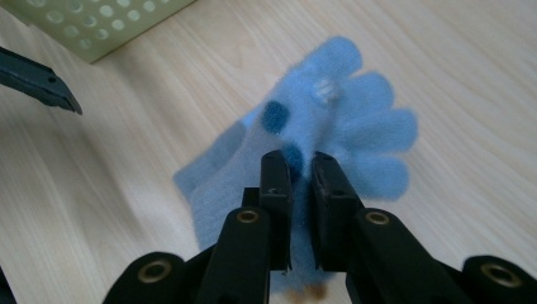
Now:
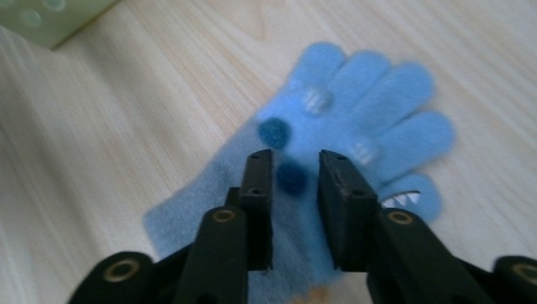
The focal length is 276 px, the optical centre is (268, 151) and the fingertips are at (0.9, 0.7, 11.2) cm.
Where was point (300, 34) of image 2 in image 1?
[264, 66]
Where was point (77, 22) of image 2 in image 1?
[112, 46]
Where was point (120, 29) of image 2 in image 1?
[142, 53]
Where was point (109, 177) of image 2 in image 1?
[133, 151]
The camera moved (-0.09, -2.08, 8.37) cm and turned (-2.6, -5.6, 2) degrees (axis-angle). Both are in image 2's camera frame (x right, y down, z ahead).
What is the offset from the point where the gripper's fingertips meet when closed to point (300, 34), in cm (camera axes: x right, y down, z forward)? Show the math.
In image 1: (264, 66)
Lens distortion: small
Corrected for the turn = (264, 66) rotated by (2.6, 5.6, -2) degrees = (288, 52)
Parallax in y = 52 − 34 = 18 px
Pixels from centre = 52 − 151 = -99 px
Depth = (focal length × move down − pixels from centre × move ahead) ÷ parallax = (276 × (-2.08) − (-99) × 8.37) ÷ 18 = (-574.08 − (-828.63)) ÷ 18 = 254.55 ÷ 18 = 14.1 cm
Right of the camera = (x − centre x) × depth ÷ focal length = (300 − 268) × 14.1 ÷ 276 = 1.6 cm
Down from the camera = (y − centre y) × depth ÷ focal length = (34 − 151) × 14.1 ÷ 276 = -6.0 cm
From the fingertips = (right, down, depth) − fingertips = (1.6, -6.0, 14.1) − (0.9, 0.7, 11.2) = (0.7, -6.7, 2.9) cm
Is that point where the fingertips would close? no
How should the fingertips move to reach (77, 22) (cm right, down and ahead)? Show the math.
In image 1: (112, 46)
Lens distortion: small
Corrected for the turn = (112, 46) rotated by (2.6, 5.6, -2) degrees = (140, 42)
Parallax in x = 140 − 77 = 63 px
Pixels from centre = 140 − 268 = -128 px
Depth = (focal length × move right − pixels from centre × move ahead) ÷ parallax = (276 × (-0.09) − (-128) × 8.37) ÷ 63 = (-24.84 − (-1071.36)) ÷ 63 = 1046.52 ÷ 63 = 16.6 cm
Right of the camera = (x − centre x) × depth ÷ focal length = (77 − 268) × 16.6 ÷ 276 = -11.5 cm
Down from the camera = (y − centre y) × depth ÷ focal length = (22 − 151) × 16.6 ÷ 276 = -7.8 cm
From the fingertips = (right, down, depth) − fingertips = (-11.5, -7.8, 16.6) − (0.9, 0.7, 11.2) = (-12.4, -8.5, 5.4) cm
Is that point where the fingertips would close? no
